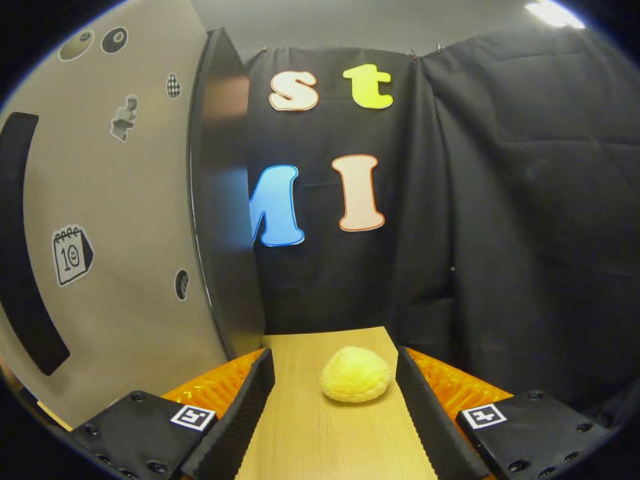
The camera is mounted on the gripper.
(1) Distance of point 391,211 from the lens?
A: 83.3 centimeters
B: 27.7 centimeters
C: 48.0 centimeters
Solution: A
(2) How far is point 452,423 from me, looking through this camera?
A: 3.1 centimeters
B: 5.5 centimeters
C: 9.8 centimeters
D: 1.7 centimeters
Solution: B
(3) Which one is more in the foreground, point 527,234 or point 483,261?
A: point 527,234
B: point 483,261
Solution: A
